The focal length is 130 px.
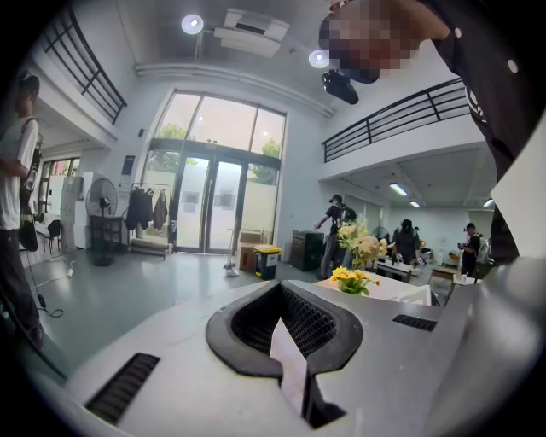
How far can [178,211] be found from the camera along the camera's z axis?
255.0cm

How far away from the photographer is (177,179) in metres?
2.49

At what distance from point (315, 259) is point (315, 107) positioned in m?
4.37

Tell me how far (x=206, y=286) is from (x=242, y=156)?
2870 mm

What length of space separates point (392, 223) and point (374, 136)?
5.33 meters

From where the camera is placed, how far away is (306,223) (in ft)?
11.66

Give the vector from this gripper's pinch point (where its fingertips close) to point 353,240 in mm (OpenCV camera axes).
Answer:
(294, 37, 339)

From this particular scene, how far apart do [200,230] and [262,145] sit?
2691 mm

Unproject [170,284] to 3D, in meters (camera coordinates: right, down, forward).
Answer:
(-1.467, 0.950, 1.383)

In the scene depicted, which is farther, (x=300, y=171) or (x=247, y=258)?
(x=300, y=171)

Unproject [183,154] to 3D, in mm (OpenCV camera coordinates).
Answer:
(-2142, -1477, 2478)

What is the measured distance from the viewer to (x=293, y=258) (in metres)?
2.83

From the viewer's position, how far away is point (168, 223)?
2240 millimetres

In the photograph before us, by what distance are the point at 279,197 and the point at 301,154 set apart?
1.45m

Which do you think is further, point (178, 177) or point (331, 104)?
point (331, 104)

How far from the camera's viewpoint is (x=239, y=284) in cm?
182.7

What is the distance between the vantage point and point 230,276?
205.5 centimetres

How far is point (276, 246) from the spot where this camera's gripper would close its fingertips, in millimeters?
3203

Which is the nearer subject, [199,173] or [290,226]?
[199,173]

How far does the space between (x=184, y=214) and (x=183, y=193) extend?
0.49 metres

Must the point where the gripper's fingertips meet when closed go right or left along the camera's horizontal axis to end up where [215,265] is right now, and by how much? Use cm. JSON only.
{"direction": "left", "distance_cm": 118.2}

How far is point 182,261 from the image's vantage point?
217.1 cm

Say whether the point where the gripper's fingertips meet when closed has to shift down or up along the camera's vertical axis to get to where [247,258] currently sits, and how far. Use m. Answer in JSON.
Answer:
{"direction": "down", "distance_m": 0.744}

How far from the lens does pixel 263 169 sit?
128.31 inches

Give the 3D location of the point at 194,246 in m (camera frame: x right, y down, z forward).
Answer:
(-1.908, 0.693, 2.706)
